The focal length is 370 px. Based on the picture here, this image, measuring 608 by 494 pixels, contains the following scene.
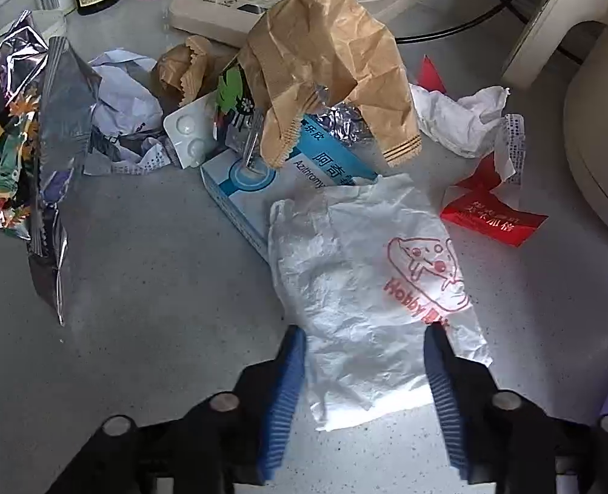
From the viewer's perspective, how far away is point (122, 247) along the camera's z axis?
0.174m

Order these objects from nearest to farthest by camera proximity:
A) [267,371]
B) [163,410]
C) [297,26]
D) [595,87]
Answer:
[267,371] → [297,26] → [163,410] → [595,87]

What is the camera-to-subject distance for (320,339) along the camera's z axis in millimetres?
129

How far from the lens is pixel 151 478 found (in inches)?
2.58

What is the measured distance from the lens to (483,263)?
175 millimetres

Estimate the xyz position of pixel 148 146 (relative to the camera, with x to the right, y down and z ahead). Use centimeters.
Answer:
(-8.2, -5.1, 17.7)

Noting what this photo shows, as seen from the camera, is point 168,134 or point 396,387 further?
point 168,134

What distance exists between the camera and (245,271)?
17.0 centimetres

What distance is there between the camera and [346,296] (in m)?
0.133

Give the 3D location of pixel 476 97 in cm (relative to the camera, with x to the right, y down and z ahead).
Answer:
(8.9, -8.0, 17.0)

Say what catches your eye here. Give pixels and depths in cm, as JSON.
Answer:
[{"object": "blue-white medicine box", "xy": [272, 185], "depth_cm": 16.6}, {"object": "red wrapper", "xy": [490, 215], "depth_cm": 17.1}, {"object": "white plastic bag", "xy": [375, 270], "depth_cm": 13.5}, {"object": "brown paper bag", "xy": [327, 51], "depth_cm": 11.5}]

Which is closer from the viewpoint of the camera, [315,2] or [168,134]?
[315,2]

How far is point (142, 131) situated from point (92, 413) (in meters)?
0.136

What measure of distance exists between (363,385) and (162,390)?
8.4 cm

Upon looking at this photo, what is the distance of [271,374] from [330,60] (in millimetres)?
101

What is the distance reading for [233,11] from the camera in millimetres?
248

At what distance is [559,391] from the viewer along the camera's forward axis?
0.457 feet

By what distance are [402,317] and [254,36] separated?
12.1cm
